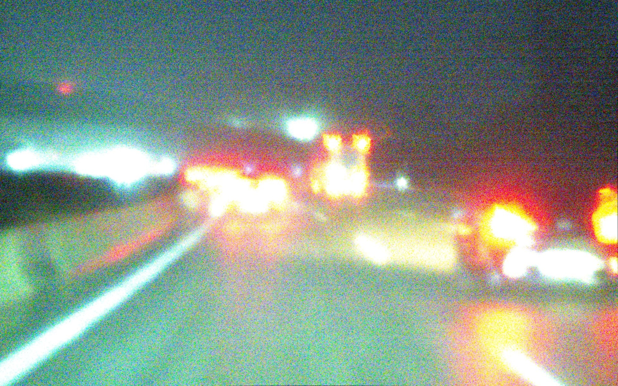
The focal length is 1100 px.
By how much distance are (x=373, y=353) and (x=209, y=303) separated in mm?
3825

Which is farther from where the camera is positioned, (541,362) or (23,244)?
(23,244)

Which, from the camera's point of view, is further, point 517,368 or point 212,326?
point 212,326

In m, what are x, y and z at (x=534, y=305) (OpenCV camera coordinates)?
(2.51, 1.28, 12.21)

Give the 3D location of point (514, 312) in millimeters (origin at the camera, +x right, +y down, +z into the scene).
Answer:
(2285, 1349, 12131)

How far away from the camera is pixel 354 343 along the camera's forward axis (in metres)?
9.94

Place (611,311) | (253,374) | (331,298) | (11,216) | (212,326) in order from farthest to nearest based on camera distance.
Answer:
(11,216)
(331,298)
(611,311)
(212,326)
(253,374)

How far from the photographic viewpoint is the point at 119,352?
9.33 metres

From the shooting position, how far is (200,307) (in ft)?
41.4

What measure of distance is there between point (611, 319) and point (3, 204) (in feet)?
29.2

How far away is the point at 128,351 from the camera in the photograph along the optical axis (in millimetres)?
9201

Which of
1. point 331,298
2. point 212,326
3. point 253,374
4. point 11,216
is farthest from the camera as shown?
point 11,216

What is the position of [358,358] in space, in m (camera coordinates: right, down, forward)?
(0.42, 1.38, 9.03)

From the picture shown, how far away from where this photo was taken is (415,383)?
8.01 metres

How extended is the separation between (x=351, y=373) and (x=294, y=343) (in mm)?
1646

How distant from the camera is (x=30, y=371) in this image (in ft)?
28.0

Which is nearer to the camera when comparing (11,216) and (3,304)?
(3,304)

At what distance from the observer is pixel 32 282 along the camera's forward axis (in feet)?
44.4

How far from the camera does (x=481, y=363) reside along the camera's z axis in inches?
347

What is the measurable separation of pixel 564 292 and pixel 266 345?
3.95 metres

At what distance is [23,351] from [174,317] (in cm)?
245

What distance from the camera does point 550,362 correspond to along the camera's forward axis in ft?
28.7

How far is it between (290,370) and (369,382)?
742 mm
